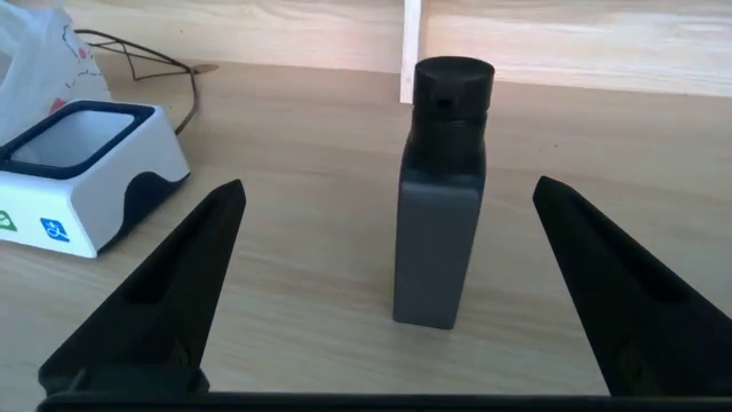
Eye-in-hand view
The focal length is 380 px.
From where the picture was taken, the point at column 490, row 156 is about 14.2in away.
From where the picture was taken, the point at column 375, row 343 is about 8.3in away.
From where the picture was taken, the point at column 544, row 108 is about 17.2in away.
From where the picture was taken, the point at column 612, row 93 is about 18.1in away.
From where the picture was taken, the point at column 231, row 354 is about 8.3in away.
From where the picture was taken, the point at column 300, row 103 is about 18.4in away.
